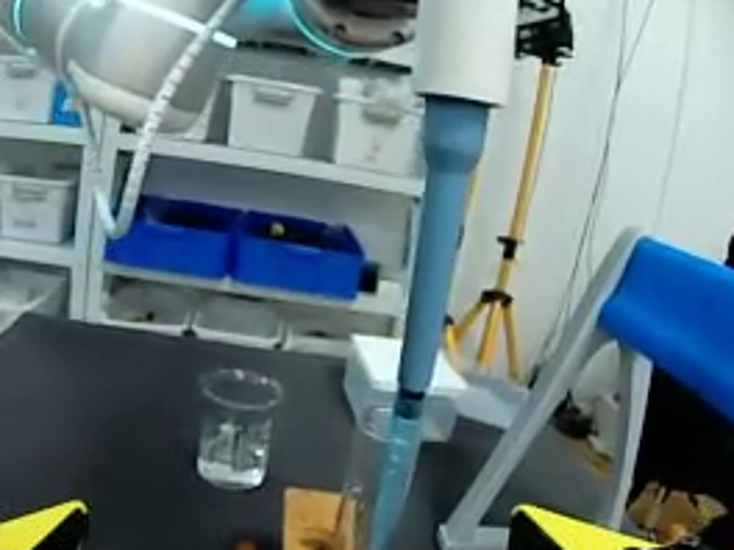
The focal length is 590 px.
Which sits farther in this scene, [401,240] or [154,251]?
[401,240]

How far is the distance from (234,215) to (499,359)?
1.32 meters

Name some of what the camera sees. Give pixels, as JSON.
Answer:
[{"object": "beaker", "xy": [240, 429]}]

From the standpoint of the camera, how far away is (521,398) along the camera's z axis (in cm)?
66.6

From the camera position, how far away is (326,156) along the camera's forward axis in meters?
1.97

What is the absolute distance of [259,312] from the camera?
2.18 meters

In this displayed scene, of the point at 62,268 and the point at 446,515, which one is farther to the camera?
the point at 62,268

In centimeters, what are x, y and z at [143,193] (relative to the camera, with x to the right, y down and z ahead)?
(-92.2, -35.1, 230.3)

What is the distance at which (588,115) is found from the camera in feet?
8.12

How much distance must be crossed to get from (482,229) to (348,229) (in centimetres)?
58.8

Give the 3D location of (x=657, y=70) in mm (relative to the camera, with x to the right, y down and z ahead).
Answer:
(1429, -999, 2492)

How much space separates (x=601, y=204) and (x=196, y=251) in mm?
1842

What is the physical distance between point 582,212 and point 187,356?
7.477 ft

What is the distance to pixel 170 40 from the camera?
1.095 feet

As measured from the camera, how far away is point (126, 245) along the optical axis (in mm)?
1775

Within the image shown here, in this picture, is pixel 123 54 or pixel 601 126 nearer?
pixel 123 54

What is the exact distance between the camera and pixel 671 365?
296 millimetres

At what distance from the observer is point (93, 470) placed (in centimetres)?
41.9
